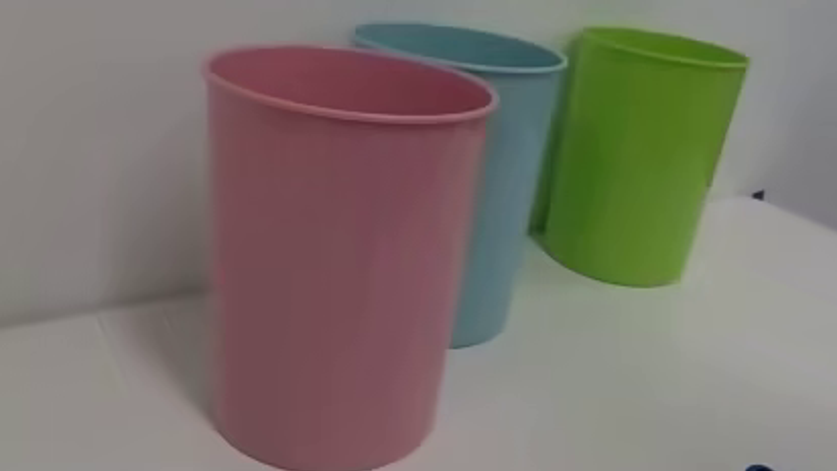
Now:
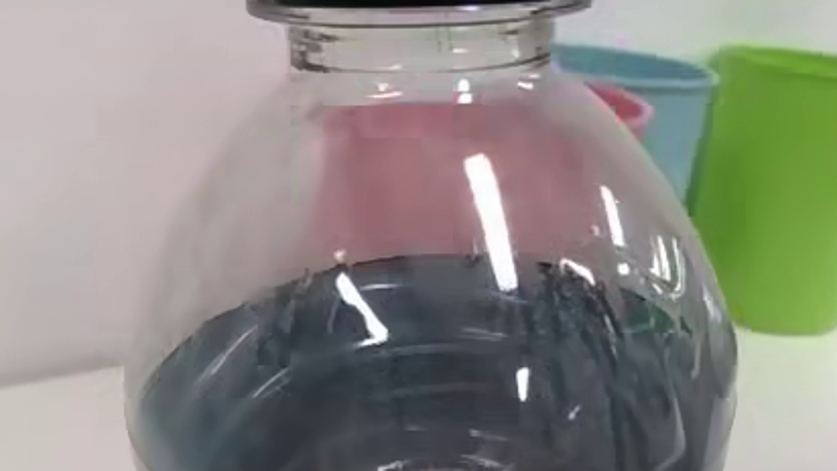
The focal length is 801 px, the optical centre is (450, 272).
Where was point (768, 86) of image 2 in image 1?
[617, 66]
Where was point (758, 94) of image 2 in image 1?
[609, 73]
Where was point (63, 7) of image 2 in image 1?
out of view
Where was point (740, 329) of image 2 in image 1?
[599, 282]
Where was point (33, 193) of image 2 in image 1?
out of view
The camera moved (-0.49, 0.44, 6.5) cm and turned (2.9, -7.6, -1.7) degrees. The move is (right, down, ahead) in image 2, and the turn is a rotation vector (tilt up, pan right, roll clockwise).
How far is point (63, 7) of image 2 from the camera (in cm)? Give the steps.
Same point in image 1: out of view, so can't triangulate
Depth ~ 44.2 cm
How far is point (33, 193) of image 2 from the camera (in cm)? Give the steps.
Same point in image 1: out of view, so can't triangulate
Depth ~ 47.3 cm
